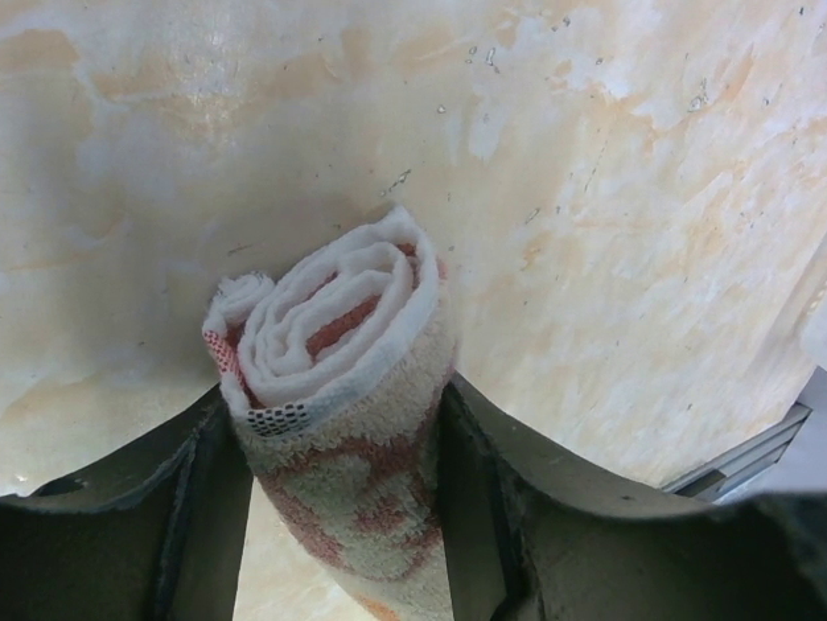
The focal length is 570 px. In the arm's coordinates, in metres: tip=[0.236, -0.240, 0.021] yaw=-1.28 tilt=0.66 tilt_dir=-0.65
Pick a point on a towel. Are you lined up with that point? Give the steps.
Towel: at (329, 340)
Where the gripper would land if lowered vertically: (341, 377)
Error right in the picture ≈ -0.012 m
Error up in the picture ≈ 0.023 m
Picture right, in the arm's axes = (cos(yaw), sin(yaw)) = (cos(-1.28), sin(-1.28)) = (0.287, -0.958)
Picture up, in the arm's axes = (-sin(yaw), cos(yaw)) = (0.958, 0.287)
Move = error right × picture right + error up × picture up = -0.012 × (0.287, -0.958) + 0.023 × (0.958, 0.287) = (0.019, 0.018) m
Target = tip + move = (0.236, -0.240) + (0.019, 0.018) = (0.255, -0.222) m
Length of the move = √(0.019² + 0.018²) = 0.026 m
Lined up (within 0.02 m)? 0.026 ≥ 0.02, so no
